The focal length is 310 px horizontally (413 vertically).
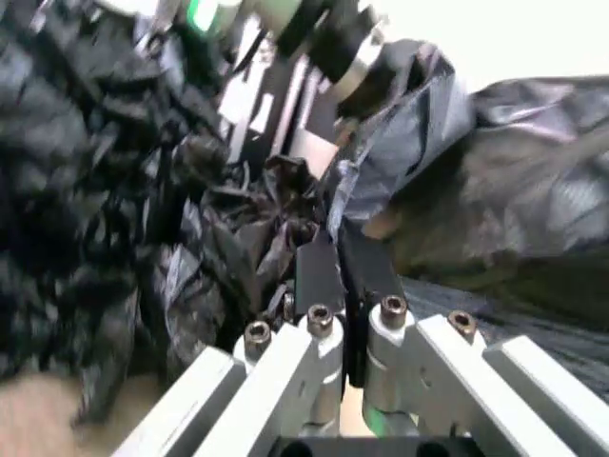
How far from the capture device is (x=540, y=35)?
50.1 cm

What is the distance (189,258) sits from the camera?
64.1cm

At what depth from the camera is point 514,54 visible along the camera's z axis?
1.721 feet

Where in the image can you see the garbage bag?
[400,143]

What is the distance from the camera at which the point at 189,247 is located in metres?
0.658
